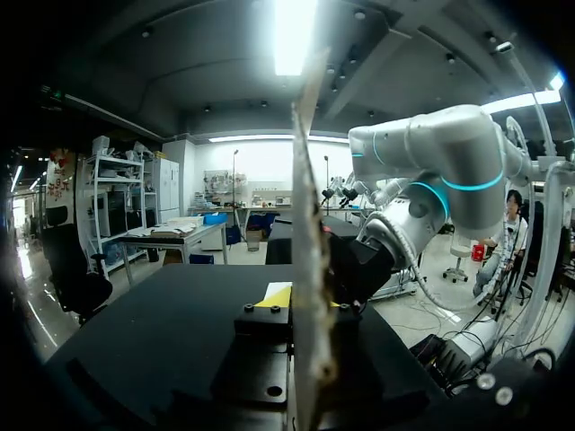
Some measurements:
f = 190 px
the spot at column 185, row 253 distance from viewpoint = 45.4 inches
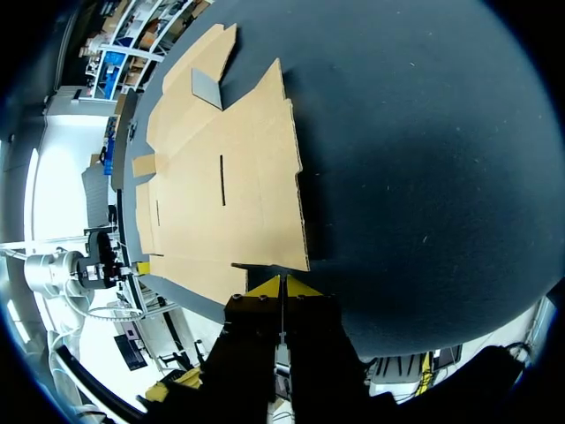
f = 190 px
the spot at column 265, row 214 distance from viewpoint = 4.7 inches
